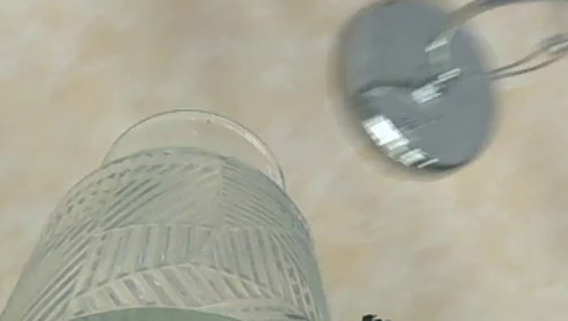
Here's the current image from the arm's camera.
- Along the viewing direction, how far away is the point at 520,216? Answer in a sentence.
- The z-distance from the camera to the point at 520,216 is 58.6 centimeters.
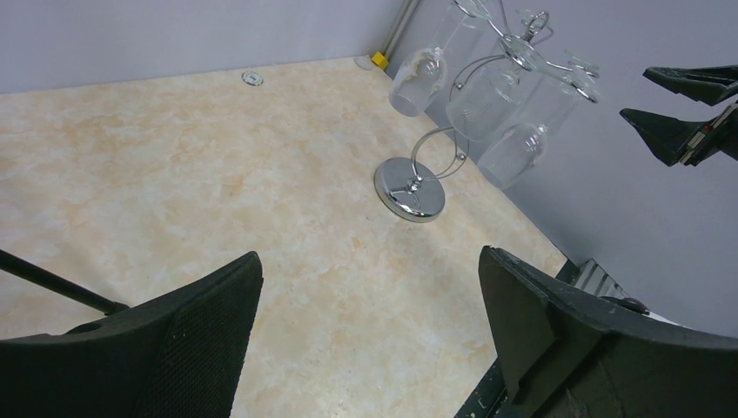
- Along the viewing direction, how far away is the point at 678,29? Answer in a sentence.
- The z-distance from the camera to the point at 678,29 is 62.8 centimeters.
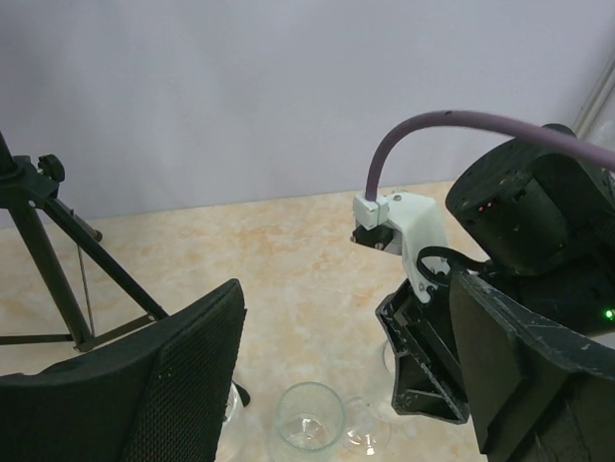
- Along the viewing direction, how far away is the point at 435,22? Answer in a sentence.
- The z-distance from the camera to the point at 435,22 is 65.4 centimeters.
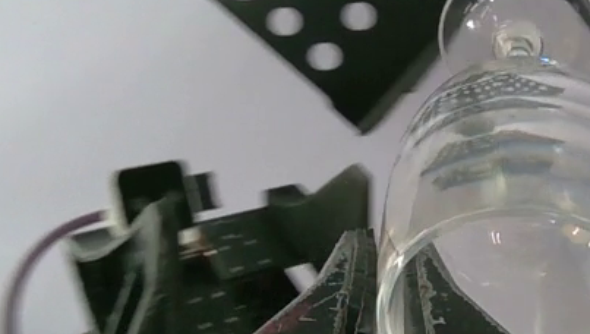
- Along the viewing direction, how far away is the point at 84,73? Answer in a sentence.
- The z-distance from the camera to the point at 84,73 is 76.1 centimeters.
